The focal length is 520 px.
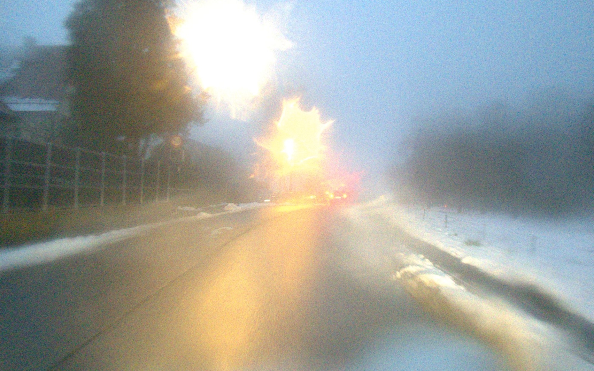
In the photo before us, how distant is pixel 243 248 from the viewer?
12350mm

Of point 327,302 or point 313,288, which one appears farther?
point 313,288

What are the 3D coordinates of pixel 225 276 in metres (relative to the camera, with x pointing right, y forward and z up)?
(-1.17, 8.49, -1.42)

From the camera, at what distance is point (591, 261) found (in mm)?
9324

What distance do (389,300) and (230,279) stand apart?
2603 mm

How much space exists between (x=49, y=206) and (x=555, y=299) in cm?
1318

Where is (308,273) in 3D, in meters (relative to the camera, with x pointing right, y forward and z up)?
(0.20, 8.73, -1.42)

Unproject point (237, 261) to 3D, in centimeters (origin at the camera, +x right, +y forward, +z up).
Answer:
(-113, 988, -139)

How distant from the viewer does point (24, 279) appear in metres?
8.07

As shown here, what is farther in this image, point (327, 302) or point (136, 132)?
point (136, 132)

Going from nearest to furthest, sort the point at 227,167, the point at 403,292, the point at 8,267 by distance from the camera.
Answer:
1. the point at 403,292
2. the point at 8,267
3. the point at 227,167

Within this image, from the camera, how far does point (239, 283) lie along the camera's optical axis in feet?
25.6

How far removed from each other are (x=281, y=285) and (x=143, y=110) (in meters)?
17.5

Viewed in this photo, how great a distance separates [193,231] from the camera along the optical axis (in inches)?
634

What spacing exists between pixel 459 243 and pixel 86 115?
18313 millimetres

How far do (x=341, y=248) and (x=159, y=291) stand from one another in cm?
587

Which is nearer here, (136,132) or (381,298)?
(381,298)

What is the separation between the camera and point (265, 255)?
1094 cm

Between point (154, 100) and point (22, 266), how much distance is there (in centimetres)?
1694

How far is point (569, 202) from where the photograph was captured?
33.4 metres

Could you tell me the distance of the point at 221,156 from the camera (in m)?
46.6

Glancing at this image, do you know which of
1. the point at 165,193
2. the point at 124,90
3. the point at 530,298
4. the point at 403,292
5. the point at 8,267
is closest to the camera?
the point at 530,298

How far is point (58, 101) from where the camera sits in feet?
106
